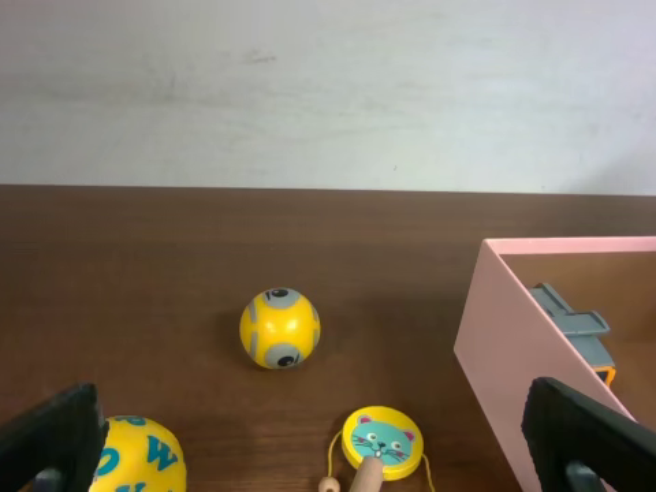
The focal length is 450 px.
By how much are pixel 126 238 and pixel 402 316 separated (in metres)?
0.309

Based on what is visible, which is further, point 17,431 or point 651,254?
point 651,254

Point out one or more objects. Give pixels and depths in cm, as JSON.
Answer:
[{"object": "drum", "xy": [381, 440], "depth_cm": 27.1}, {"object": "lettered ball", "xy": [140, 458], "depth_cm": 20.5}]

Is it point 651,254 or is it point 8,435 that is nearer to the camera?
point 8,435

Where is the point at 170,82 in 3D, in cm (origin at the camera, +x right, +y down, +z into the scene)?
(-19.6, -20.2, 54.3)

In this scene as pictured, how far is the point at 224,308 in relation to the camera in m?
0.389

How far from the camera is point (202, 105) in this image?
0.560 metres

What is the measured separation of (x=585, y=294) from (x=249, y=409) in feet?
0.834

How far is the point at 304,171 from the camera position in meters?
0.614

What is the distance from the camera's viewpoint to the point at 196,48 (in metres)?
0.526

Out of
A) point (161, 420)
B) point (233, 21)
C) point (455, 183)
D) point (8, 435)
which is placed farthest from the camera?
point (455, 183)

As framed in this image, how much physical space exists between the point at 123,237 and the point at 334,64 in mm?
322

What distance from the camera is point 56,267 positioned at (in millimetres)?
428

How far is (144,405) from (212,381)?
1.86 inches

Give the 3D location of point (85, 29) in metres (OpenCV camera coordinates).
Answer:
(-0.283, -0.252, 0.507)

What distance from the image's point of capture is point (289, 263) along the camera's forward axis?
460 mm

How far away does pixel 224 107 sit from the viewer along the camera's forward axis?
1.846 ft

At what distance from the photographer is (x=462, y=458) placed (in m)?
0.276
